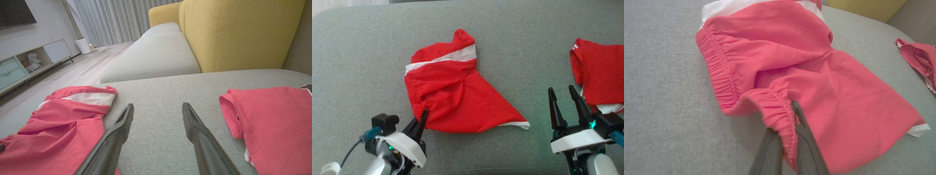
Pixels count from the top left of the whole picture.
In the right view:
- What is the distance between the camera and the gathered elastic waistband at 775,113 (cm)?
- 7.9 centimeters
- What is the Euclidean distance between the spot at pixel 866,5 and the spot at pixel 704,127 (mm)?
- 708 millimeters
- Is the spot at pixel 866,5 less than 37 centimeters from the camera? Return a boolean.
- false
